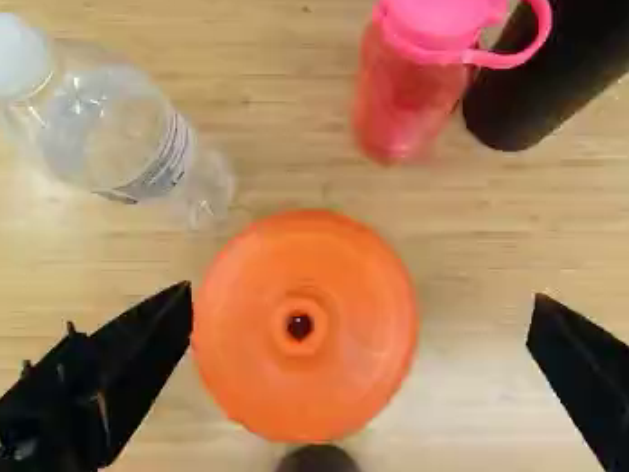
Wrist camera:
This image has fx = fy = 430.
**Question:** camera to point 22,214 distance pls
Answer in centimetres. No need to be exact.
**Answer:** 35 cm.

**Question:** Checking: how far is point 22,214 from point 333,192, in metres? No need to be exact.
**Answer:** 0.24 m.

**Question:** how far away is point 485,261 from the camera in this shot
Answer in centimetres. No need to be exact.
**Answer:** 33 cm.

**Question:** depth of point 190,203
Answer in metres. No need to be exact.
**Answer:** 0.28 m.

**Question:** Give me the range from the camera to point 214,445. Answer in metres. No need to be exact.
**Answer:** 0.33 m.

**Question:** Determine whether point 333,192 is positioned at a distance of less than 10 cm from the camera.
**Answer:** No.

